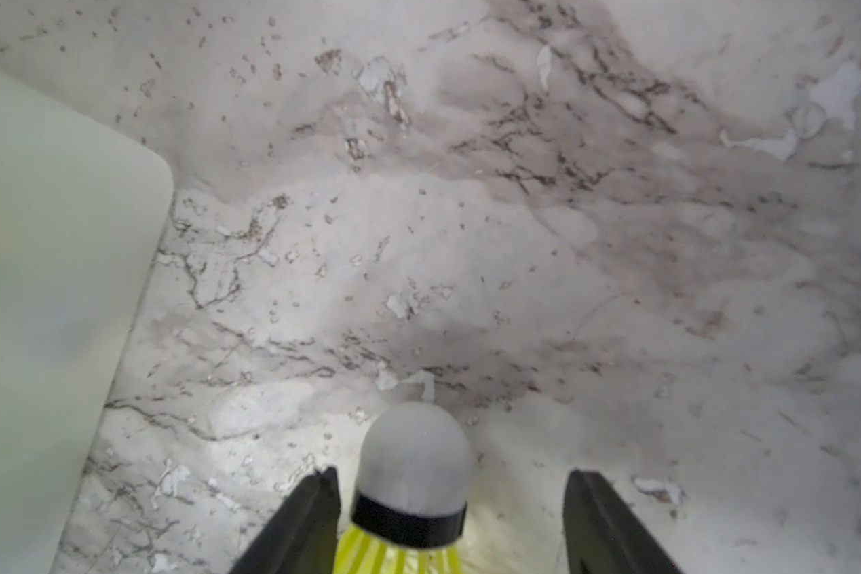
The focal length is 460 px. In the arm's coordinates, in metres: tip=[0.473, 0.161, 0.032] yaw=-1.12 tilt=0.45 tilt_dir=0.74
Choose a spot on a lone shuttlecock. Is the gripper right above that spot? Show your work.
Lone shuttlecock: at (410, 475)
Where the gripper would land: (441, 505)
Error right in the image ≈ -0.007 m
Error up in the image ≈ 0.007 m
Image right, in the arm's axes = (cos(yaw), sin(yaw)) = (cos(-1.12), sin(-1.12)) = (0.436, -0.900)
Image up, in the arm's axes = (-sin(yaw), cos(yaw)) = (0.900, 0.436)
Move = error right × image right + error up × image up = -0.007 × (0.436, -0.900) + 0.007 × (0.900, 0.436) = (0.003, 0.009) m
New position = tip + move = (0.473, 0.161) + (0.003, 0.009) = (0.476, 0.170) m
Length of the move = √(0.003² + 0.009²) = 0.009 m
Lined up (within 0.02 m)? 0.009 < 0.02, so yes
